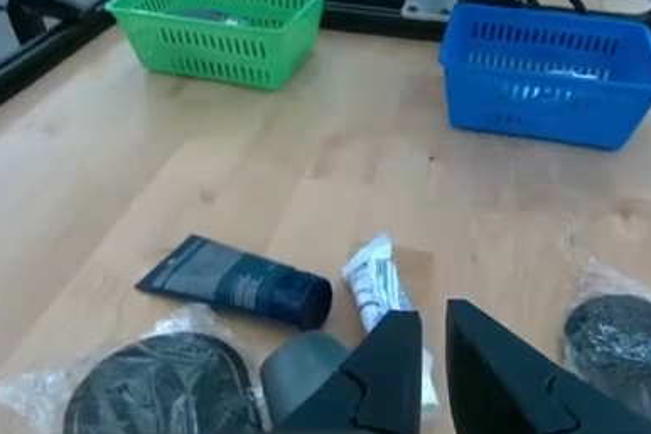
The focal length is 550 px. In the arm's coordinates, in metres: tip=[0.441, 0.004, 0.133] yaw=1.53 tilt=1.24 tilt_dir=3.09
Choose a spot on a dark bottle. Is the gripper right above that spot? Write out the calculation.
Dark bottle: pixel (240, 284)
Where the gripper would land: below the image
Gap right in the image ≈ -0.073 m
Gap up in the image ≈ 0.113 m
Image right, in the arm's axes = (cos(yaw), sin(yaw)) = (cos(1.53), sin(1.53)) = (0.041, 0.999)
Image up, in the arm's axes = (-sin(yaw), cos(yaw)) = (-0.999, 0.041)
Move = gap right × image right + gap up × image up = -0.073 × (0.041, 0.999) + 0.113 × (-0.999, 0.041) = (-0.116, -0.068) m
Target = tip + move = (0.441, 0.004) + (-0.116, -0.068) = (0.325, -0.064) m
Distance to move = √((-0.116)² + (-0.068)²) = 0.134 m
Lined up (within 0.02 m)? 0.134 ≥ 0.02, so no
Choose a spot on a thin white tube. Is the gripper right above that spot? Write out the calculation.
Thin white tube: pixel (376, 276)
Where the gripper would land: below the image
Gap right in the image ≈ -0.008 m
Gap up in the image ≈ 0.117 m
Image right, in the arm's axes = (cos(yaw), sin(yaw)) = (cos(1.53), sin(1.53)) = (0.041, 0.999)
Image up, in the arm's axes = (-sin(yaw), cos(yaw)) = (-0.999, 0.041)
Move = gap right × image right + gap up × image up = -0.008 × (0.041, 0.999) + 0.117 × (-0.999, 0.041) = (-0.117, -0.003) m
Target = tip + move = (0.441, 0.004) + (-0.117, -0.003) = (0.324, 0.001) m
Distance to move = √((-0.117)² + (-0.003)²) = 0.117 m
Lined up (within 0.02 m)? 0.117 ≥ 0.02, so no
